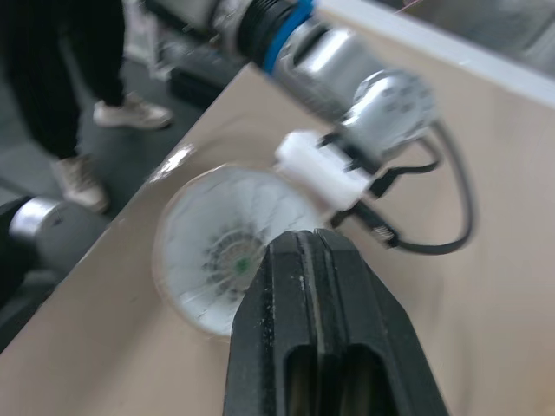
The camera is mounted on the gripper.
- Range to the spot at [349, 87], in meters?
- about 0.223 meters
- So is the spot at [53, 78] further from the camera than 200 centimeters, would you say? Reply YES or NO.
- NO
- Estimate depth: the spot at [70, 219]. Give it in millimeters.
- about 388 millimeters
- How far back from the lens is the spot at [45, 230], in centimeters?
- about 36.0 centimeters
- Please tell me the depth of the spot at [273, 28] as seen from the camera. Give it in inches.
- about 9.2 inches
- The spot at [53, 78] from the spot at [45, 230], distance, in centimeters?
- about 73.7 centimeters
